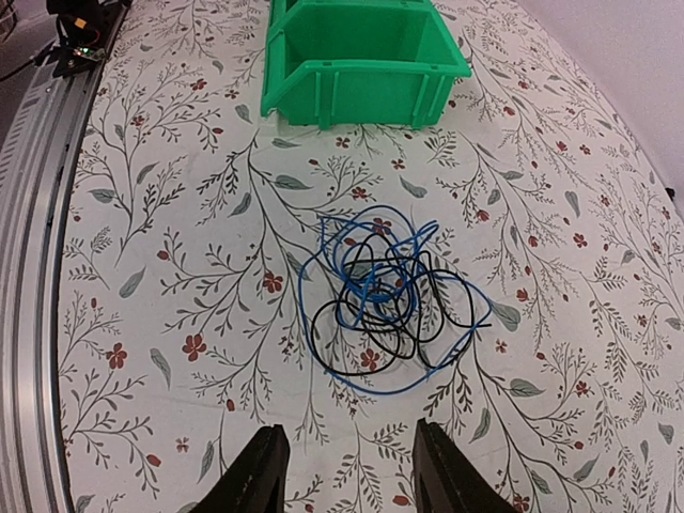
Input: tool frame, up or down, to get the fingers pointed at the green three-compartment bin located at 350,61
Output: To aim directly at the green three-compartment bin located at 350,61, the end effector must shift, in its own frame, up.
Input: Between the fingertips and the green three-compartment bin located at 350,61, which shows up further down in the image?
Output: The fingertips are further down in the image.
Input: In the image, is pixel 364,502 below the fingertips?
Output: Yes.
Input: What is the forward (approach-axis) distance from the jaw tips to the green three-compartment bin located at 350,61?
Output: To be level with the green three-compartment bin located at 350,61, the gripper must still advance 237 mm.
